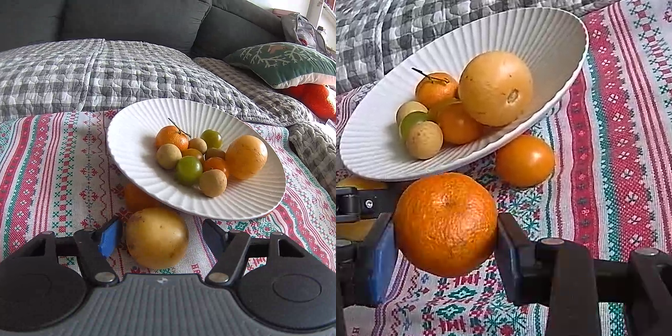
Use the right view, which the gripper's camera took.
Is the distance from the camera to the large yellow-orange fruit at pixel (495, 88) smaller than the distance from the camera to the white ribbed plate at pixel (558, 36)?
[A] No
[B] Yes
[B]
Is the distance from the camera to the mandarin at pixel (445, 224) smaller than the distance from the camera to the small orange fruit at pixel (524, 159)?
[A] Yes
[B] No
[A]
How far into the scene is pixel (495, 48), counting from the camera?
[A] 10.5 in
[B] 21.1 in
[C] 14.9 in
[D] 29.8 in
[C]
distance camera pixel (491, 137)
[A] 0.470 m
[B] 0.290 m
[B]
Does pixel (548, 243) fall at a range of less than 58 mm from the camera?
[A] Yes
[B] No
[B]
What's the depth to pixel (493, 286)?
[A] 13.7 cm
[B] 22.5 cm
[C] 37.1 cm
[B]
